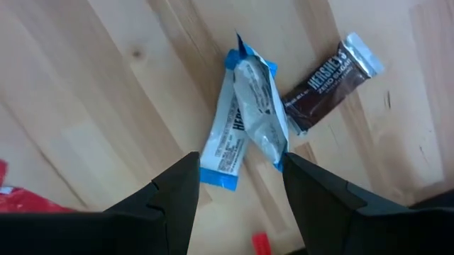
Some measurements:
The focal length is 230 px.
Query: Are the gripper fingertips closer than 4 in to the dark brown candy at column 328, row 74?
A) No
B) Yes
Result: B
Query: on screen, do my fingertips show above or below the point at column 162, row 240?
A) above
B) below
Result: A
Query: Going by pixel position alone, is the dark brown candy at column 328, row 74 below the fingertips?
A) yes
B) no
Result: B
